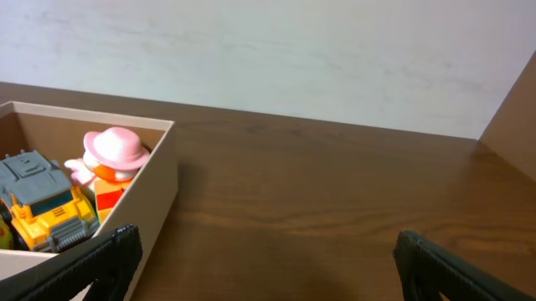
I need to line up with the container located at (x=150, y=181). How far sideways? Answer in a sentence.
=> Taken left-right from the claw, the container located at (x=150, y=181) is located 10.7 cm left.
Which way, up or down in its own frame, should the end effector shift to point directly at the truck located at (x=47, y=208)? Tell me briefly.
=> Move down.
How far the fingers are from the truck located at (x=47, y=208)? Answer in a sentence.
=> The separation between the fingertips and the truck located at (x=47, y=208) measures 23.9 cm.
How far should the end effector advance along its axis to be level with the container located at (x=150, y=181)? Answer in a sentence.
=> Looking down the gripper's axis, the fingertips are behind the container located at (x=150, y=181) by 14.2 cm.
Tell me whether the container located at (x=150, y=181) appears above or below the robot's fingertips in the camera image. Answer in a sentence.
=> In the camera image, the container located at (x=150, y=181) is above the robot's fingertips.
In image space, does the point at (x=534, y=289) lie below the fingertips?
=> Yes.
